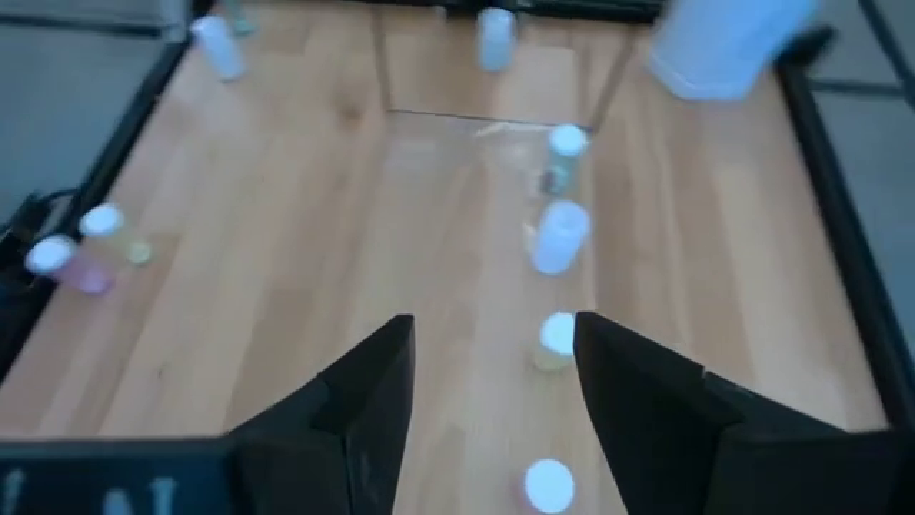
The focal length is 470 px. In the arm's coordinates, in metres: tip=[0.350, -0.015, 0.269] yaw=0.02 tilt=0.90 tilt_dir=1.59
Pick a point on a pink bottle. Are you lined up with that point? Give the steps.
Pink bottle: at (55, 258)
Spot straight below the gripper: (470, 459)
Offset right in the image ≈ -0.326 m
Offset up in the image ≈ 0.139 m
Image right, in the arm's axes = (cos(yaw), sin(yaw)) = (cos(0.02), sin(0.02)) = (1.000, 0.020)
Image up, in the arm's axes = (-sin(yaw), cos(yaw)) = (-0.020, 1.000)
Move = offset right × image right + offset up × image up = -0.326 × (1.000, 0.020) + 0.139 × (-0.020, 1.000) = (-0.329, 0.132) m
Target = tip + move = (0.350, -0.015) + (-0.329, 0.132) = (0.021, 0.117) m
Length of the move = √((-0.329)² + 0.132²) = 0.354 m
Lined up (within 0.02 m)? 0.354 ≥ 0.02, so no
